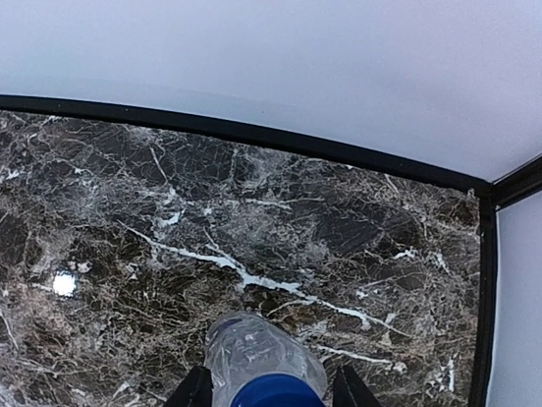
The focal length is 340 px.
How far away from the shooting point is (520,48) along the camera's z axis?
0.21m

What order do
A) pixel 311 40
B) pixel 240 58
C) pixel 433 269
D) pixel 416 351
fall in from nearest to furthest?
pixel 311 40 < pixel 240 58 < pixel 416 351 < pixel 433 269

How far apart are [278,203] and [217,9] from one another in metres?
0.20

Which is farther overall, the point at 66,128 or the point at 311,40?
the point at 66,128

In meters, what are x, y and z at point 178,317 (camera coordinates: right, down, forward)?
(-0.090, 0.109, 0.305)

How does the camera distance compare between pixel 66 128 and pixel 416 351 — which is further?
pixel 66 128

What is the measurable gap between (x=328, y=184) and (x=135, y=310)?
0.796 feet

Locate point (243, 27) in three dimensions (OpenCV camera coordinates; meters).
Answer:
(-0.023, -0.148, 0.256)

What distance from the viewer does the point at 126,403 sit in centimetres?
27.0

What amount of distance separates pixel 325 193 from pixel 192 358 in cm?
21.9

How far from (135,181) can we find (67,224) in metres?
0.09

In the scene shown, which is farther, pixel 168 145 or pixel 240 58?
pixel 168 145

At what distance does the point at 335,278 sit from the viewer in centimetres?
33.4

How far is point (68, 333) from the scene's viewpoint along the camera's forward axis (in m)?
0.28

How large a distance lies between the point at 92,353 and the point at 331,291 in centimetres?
25.2

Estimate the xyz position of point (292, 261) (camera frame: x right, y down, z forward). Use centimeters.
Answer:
(2.1, 5.8, 33.5)

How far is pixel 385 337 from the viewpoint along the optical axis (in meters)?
0.32

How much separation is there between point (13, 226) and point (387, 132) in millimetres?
448

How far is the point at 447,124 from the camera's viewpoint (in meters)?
0.33

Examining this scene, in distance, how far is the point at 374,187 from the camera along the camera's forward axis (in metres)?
0.37

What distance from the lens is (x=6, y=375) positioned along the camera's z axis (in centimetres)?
25.5

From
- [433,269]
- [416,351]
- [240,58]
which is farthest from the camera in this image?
[433,269]

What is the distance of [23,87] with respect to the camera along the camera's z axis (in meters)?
0.35
